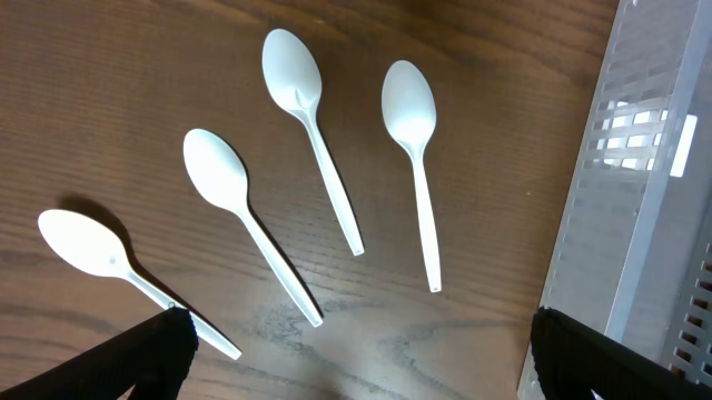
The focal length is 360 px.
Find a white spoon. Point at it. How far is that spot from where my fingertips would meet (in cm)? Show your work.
Where the fingertips would meet: pixel (354, 328), depth ≈ 9.5 cm
White spoon: pixel (406, 96), depth ≈ 25.2 cm
Forward = object depth − fingertip depth = 25.2 − 9.5 = 15.7 cm
Right of the fingertips ≈ 3.4 cm
Down from the fingertips ≈ -10.7 cm
Straight-line distance = √(forward² + right² + down²) = √(15.7² + 3.4² + (-10.7)²) = 19.3 cm
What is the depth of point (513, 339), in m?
0.280
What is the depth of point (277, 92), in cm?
24.9
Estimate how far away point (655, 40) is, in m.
0.208
